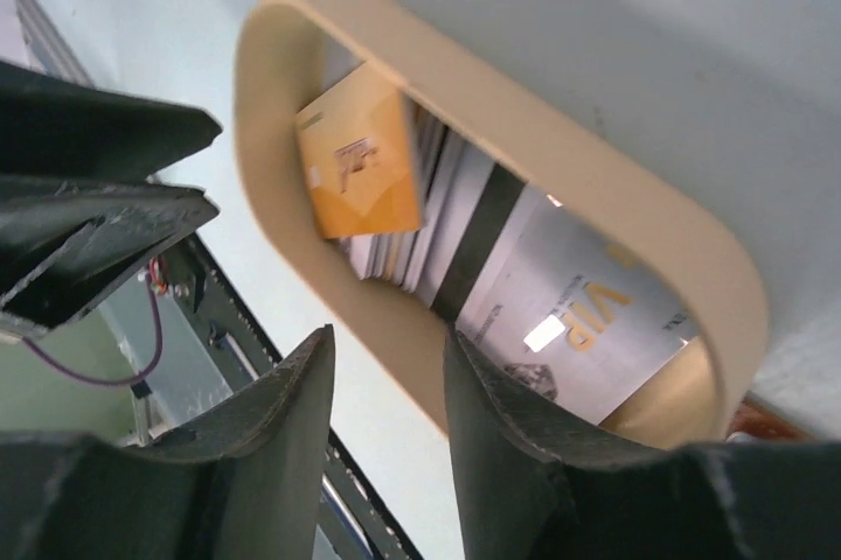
How far is the oval tan tray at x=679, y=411 from the end effector fingertips?
(A) 31 centimeters
(B) 62 centimeters
(C) 16 centimeters
(D) 8 centimeters

D

